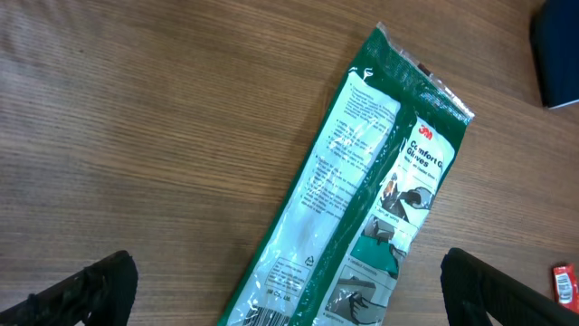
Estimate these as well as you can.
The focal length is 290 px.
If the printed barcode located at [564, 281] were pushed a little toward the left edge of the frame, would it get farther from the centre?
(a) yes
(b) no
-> (b) no
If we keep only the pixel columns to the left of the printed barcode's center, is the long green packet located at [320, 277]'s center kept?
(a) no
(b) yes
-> (b) yes
